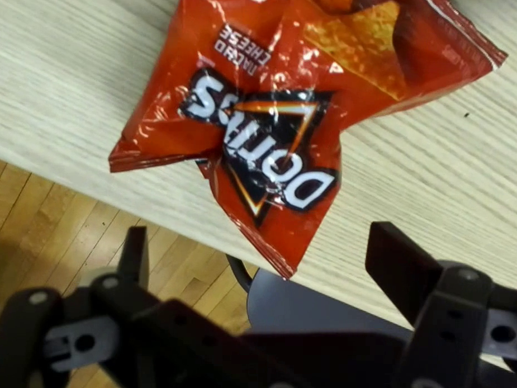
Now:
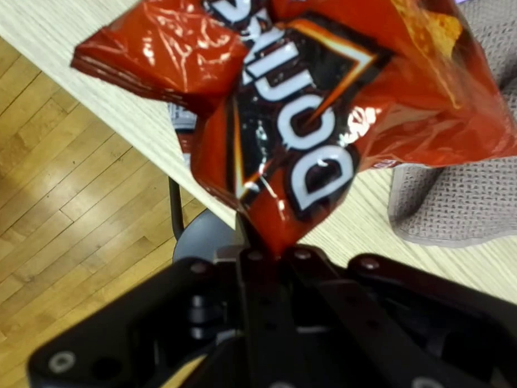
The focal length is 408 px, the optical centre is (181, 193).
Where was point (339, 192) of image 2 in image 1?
moved
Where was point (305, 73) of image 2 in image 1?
moved
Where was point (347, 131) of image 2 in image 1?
moved
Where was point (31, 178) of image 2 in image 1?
[65, 250]
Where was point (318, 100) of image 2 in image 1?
moved
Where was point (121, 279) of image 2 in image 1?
hidden
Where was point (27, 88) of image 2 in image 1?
hidden
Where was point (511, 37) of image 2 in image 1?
out of view
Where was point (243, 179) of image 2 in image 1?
moved
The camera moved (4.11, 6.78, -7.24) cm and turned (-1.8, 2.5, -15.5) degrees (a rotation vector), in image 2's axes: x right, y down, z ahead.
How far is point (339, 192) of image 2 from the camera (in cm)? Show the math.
In image 1: it moved, so can't triangulate
Depth by eye ≈ 12.3 cm
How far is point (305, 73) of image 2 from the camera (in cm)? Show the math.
In image 1: it moved, so can't triangulate
Depth by eye ≈ 11.5 cm
